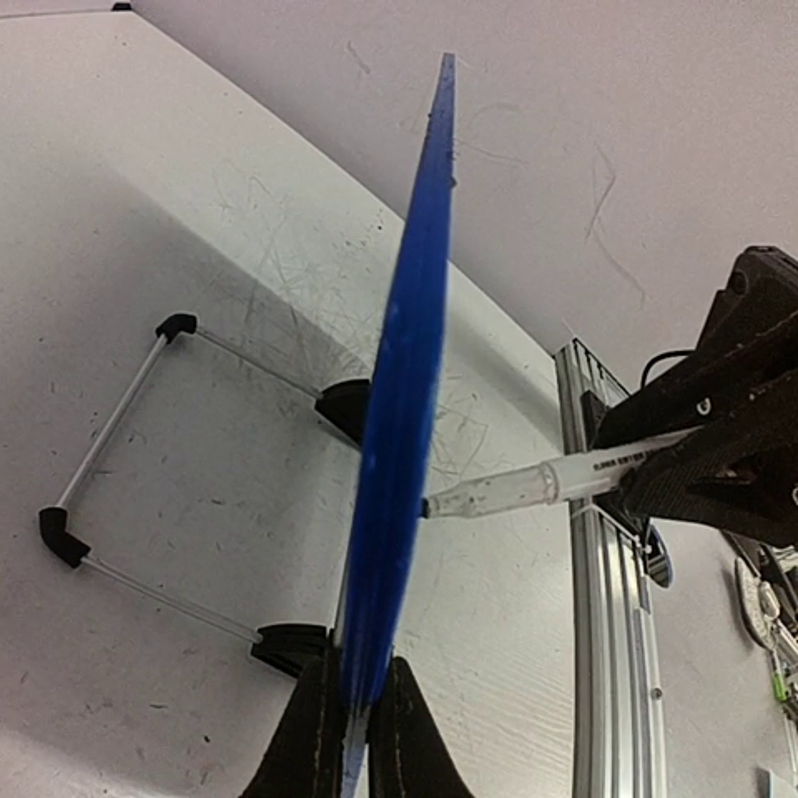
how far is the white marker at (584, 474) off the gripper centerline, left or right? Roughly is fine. 5 cm to the right.
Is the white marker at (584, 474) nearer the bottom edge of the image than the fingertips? No.
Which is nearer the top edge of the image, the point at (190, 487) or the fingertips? The point at (190, 487).
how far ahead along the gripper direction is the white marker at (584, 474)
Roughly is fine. Around 4 cm.
